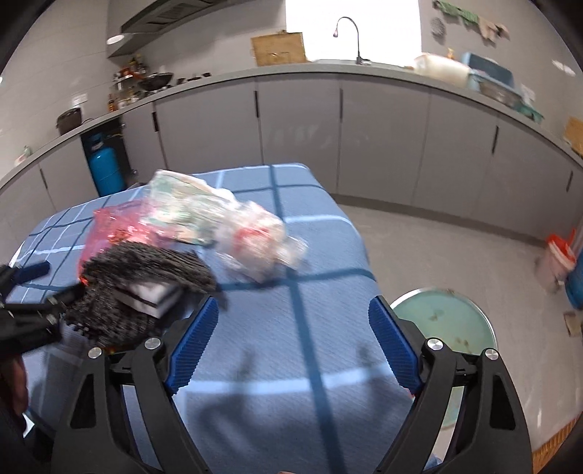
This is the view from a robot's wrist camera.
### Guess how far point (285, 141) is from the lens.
Depth: 109.5 cm.

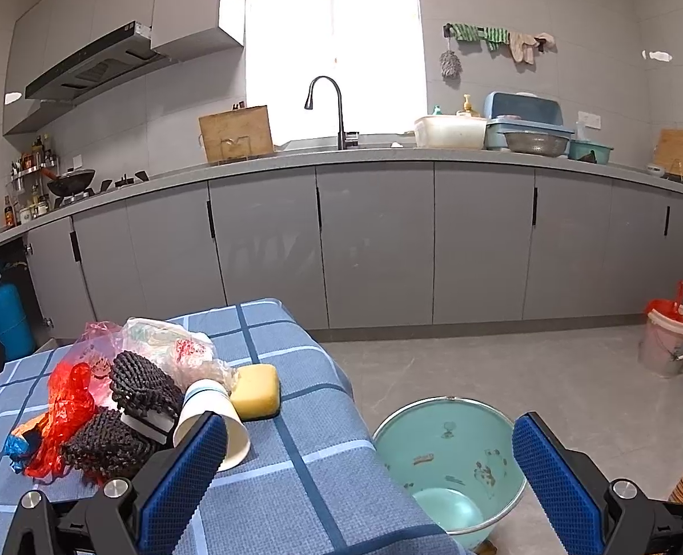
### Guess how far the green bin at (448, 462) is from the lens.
Depth: 51.0 cm.

